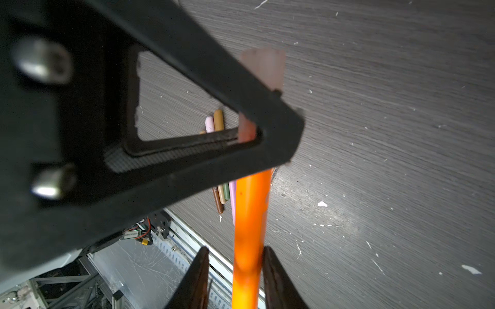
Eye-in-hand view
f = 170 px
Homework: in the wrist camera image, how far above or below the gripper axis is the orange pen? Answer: Move 2.5 centimetres up.
